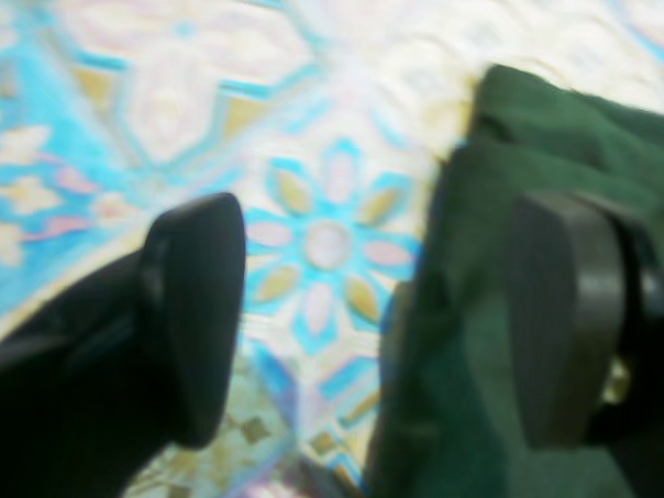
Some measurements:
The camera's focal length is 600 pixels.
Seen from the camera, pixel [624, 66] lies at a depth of 8 in.
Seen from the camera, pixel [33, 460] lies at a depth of 3 in.
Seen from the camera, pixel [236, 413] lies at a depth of 8 in.
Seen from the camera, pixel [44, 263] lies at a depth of 8 in.
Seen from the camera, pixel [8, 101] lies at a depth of 8 in.
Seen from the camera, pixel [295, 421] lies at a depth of 8 in.
